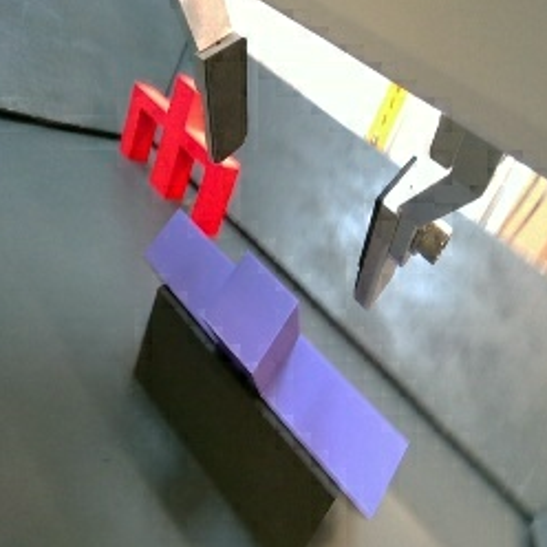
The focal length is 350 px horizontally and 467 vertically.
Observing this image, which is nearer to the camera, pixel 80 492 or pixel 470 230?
pixel 80 492

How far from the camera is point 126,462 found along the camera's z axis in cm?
16.8

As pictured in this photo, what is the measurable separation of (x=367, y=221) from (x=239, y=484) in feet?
1.03

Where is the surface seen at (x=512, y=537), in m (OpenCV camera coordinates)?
(0.198, 0.164, 0.285)

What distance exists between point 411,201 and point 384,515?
0.19 metres

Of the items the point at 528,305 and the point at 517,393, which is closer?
the point at 517,393

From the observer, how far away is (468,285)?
0.39m

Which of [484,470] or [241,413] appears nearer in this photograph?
[241,413]

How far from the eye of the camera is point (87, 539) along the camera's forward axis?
138 millimetres

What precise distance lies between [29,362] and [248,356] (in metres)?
0.12

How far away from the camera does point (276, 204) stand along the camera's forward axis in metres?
0.45

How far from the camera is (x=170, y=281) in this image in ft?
0.63

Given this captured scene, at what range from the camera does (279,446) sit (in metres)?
0.16

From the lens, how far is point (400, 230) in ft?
0.35

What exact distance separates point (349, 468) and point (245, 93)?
13.4 cm

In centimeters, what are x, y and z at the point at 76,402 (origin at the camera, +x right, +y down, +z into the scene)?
(-10.2, 5.0, 17.5)

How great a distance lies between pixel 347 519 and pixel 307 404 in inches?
3.43

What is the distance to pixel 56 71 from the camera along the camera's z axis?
0.38 m

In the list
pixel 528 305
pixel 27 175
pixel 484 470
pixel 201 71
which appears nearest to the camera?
pixel 201 71

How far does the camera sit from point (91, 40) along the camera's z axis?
0.42m

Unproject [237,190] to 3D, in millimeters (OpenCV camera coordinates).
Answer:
(-48, -82, 460)

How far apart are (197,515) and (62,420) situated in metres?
0.07

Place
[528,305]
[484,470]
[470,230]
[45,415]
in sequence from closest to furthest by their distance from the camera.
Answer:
[45,415], [484,470], [528,305], [470,230]
